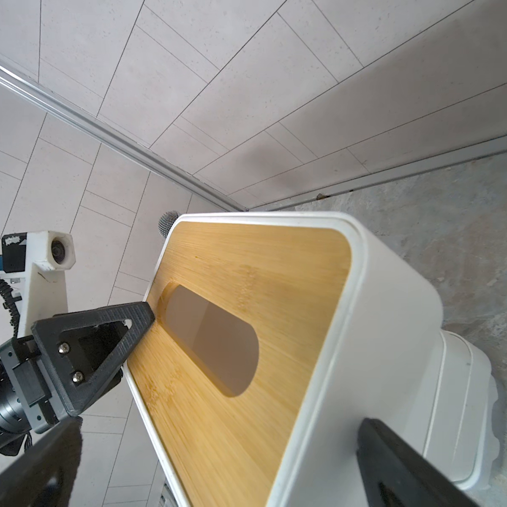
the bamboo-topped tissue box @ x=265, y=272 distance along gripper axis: 4.9 centimeters
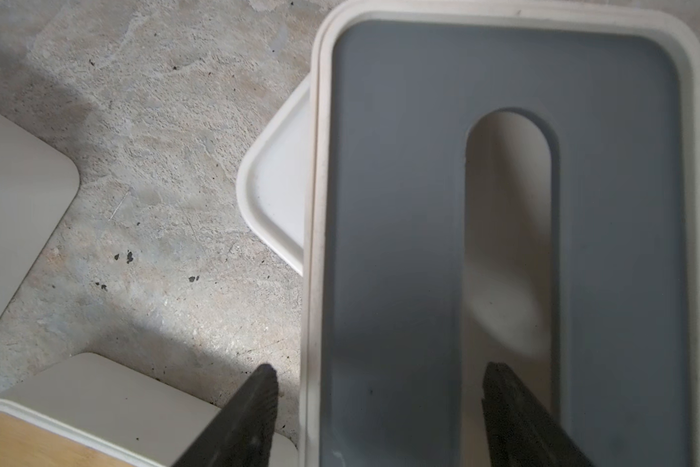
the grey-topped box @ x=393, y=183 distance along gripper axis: 3.3 centimeters
